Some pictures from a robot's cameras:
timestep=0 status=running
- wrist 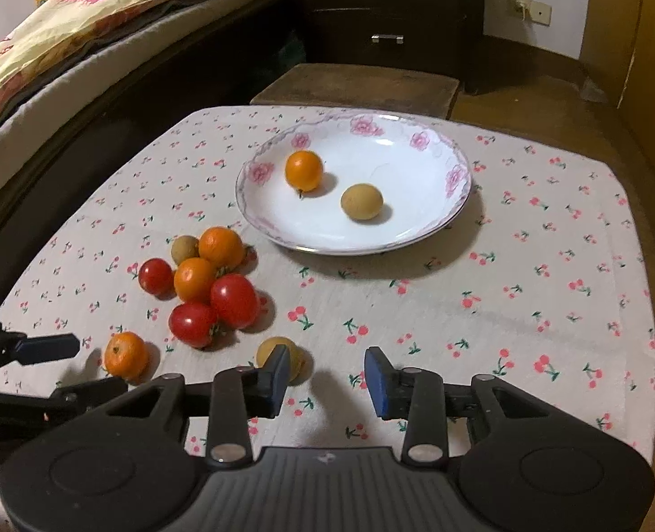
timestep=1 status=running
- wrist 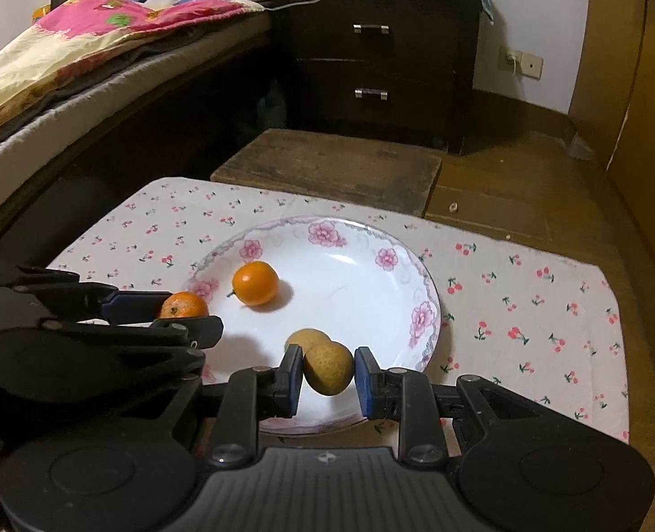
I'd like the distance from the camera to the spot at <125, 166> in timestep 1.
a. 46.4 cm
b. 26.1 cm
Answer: a.
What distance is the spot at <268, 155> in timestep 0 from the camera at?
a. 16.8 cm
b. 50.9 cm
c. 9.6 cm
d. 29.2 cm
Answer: d.
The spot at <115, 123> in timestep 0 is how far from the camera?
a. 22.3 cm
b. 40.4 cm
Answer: b.
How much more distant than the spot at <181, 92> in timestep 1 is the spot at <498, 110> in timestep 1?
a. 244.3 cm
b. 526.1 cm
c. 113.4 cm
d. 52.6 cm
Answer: d.
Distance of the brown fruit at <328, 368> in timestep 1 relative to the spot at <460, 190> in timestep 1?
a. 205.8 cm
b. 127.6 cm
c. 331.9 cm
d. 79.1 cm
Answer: d.
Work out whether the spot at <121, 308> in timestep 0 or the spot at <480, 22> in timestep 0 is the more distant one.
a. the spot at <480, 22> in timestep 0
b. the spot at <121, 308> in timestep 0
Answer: a.
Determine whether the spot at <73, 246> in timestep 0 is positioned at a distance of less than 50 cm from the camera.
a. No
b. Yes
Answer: b.
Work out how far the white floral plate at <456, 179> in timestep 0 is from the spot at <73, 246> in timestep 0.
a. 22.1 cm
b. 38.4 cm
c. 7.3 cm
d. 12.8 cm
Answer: b.
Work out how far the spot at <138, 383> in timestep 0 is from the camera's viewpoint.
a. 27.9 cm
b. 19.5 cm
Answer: b.
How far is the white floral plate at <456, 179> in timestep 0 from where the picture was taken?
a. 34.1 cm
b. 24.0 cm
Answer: b.
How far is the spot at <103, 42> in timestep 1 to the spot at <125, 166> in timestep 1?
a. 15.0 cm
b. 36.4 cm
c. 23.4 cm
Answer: c.
